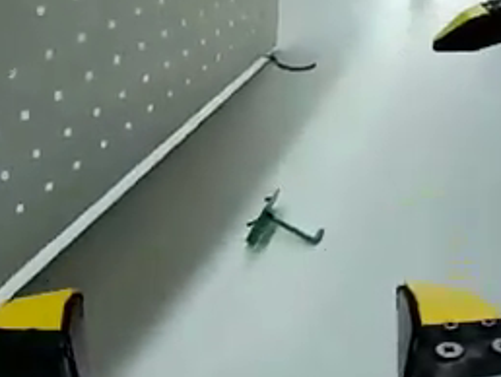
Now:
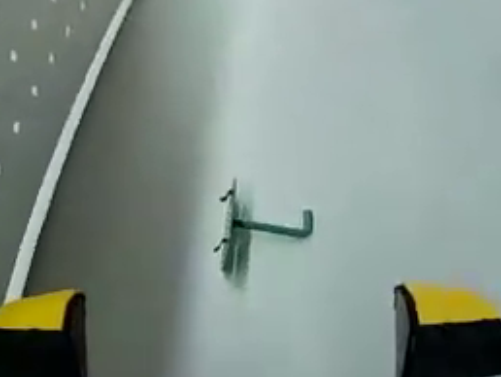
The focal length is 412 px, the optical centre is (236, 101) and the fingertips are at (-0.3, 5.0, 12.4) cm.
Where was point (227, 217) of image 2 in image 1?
[265, 207]
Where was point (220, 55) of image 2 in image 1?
[304, 124]
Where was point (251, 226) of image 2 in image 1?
[279, 222]
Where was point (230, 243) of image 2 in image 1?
[258, 227]
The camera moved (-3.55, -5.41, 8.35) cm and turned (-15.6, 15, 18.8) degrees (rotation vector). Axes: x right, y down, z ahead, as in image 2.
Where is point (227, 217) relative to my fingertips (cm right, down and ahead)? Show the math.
Match in image 1: (265, 207)
Lens distortion: small
With the camera's turn undone = (265, 207) rotated by (15.6, -15, -18.8) degrees = (172, 97)
Disparity in y = 97 - 217 = -120 px
Pixels from centre = 97 - 101 = -4 px
Depth = (focal length · move down - pixels from centre · move ahead) / disparity = (412 · (-5.41) - (-4) · 8.35) / (-120) = (-2228.92 - (-33.4)) / (-120) = -2195.52 / (-120) = 18.3 cm
Right of the camera = (x - centre x) · depth / focal length = (227 - 236) · 18.3 / 412 = -0.4 cm
Down from the camera = (y - centre y) · depth / focal length = (217 - 101) · 18.3 / 412 = 5.2 cm
Offset = (right, down, depth) - fingertips = (-0.4, 5.2, 18.3) - (-0.3, 5.0, 12.4) = (-0.1, 0.2, 5.9) cm
Between the fingers? no
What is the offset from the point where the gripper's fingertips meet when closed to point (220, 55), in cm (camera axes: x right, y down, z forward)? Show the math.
Match in image 1: (304, 124)
Lens distortion: small
With the camera's turn undone = (304, 124) rotated by (15.6, -15, -18.8) degrees = (182, 6)
Disparity in y = 6 - 55 = -49 px
Pixels from centre = 6 - 101 = -95 px
Depth = (focal length · move down - pixels from centre · move ahead) / disparity = (412 · (-5.41) - (-95) · 8.35) / (-49) = (-2228.92 - (-793.25)) / (-49) = -1435.67 / (-49) = 29.3 cm
Right of the camera = (x - centre x) · depth / focal length = (220 - 236) · 29.3 / 412 = -1.1 cm
Down from the camera = (y - centre y) · depth / focal length = (55 - 101) · 29.3 / 412 = -3.3 cm
Offset = (right, down, depth) - fingertips = (-1.1, -3.3, 29.3) - (-0.3, 5.0, 12.4) = (-0.8, -8.3, 16.9) cm
Between the fingers? no
